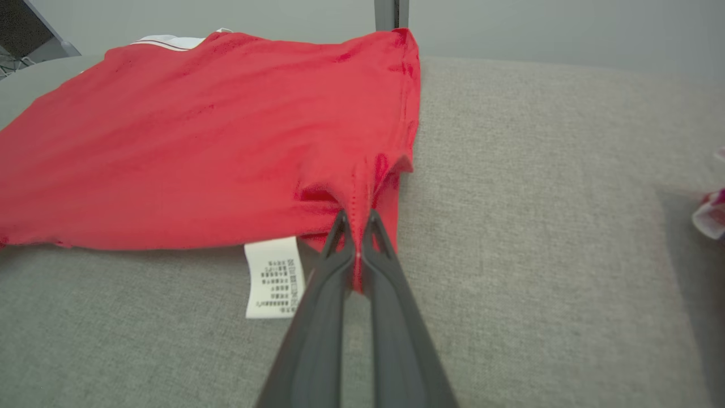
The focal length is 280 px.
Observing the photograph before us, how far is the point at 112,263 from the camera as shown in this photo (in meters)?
0.166

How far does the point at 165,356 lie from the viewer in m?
0.136

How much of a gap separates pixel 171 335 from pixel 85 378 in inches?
1.97

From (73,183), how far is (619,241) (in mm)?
364

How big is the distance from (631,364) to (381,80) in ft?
0.775

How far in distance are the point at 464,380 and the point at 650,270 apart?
0.376 ft

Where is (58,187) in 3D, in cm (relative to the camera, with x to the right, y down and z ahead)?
(-23.0, -0.9, 20.1)

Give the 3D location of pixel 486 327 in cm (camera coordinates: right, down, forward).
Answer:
(5.9, 6.0, 12.9)

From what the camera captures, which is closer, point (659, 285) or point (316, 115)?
point (659, 285)

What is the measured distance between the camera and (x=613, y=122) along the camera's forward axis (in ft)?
0.665

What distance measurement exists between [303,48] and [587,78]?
267 millimetres

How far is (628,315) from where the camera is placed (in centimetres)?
12.7

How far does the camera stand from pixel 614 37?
0.433 metres

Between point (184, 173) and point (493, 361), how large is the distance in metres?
0.219

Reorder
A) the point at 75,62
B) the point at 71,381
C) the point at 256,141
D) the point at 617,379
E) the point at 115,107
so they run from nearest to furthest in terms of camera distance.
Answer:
the point at 617,379 < the point at 71,381 < the point at 256,141 < the point at 115,107 < the point at 75,62

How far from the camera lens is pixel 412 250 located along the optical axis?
15.3cm

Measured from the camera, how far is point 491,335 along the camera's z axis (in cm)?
12.7

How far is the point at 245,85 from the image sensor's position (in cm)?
24.8

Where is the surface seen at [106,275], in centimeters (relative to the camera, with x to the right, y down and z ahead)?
(-15.5, 4.6, 16.3)

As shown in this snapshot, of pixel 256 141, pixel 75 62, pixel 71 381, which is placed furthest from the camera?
pixel 75 62

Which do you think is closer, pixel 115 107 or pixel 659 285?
pixel 659 285

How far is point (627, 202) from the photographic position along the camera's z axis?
160 millimetres

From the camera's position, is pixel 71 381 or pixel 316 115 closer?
pixel 71 381
